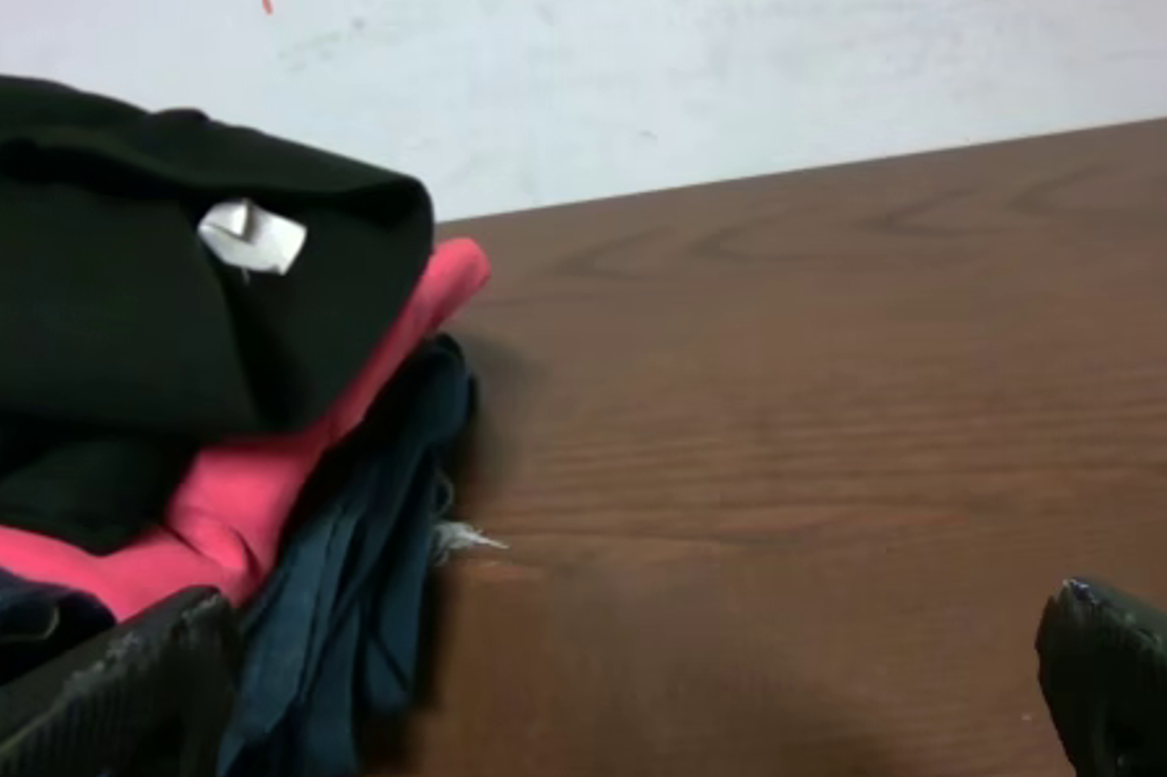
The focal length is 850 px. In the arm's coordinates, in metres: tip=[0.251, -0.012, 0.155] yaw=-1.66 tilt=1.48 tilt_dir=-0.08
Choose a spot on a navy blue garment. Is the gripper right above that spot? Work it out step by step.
Navy blue garment: at (333, 617)
Spot straight below the gripper: below the image
Gap right in the image: about -0.103 m
Gap up in the image: about 0.103 m
Image right, in the arm's axes = (cos(yaw), sin(yaw)) = (cos(-1.66), sin(-1.66)) = (-0.089, -0.996)
Image up, in the arm's axes = (-sin(yaw), cos(yaw)) = (0.996, -0.089)
Move = gap right * image right + gap up * image up = -0.103 * (-0.089, -0.996) + 0.103 * (0.996, -0.089) = (0.112, 0.093) m
Goal = tip + move = (0.251, -0.012) + (0.112, 0.093) = (0.363, 0.081) m
Distance to move = sqrt(0.112^2 + 0.093^2) = 0.146 m
Lined up (within 0.02 m)? 0.146 >= 0.02, so no
